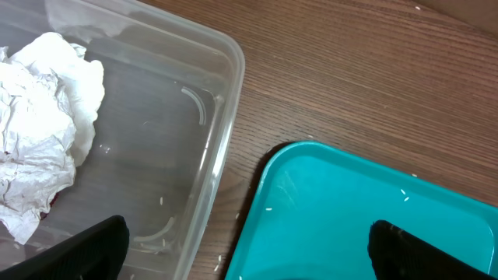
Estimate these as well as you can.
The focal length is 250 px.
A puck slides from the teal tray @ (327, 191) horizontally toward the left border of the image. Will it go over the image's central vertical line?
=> Yes.
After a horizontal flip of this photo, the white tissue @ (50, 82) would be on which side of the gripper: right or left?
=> Right.
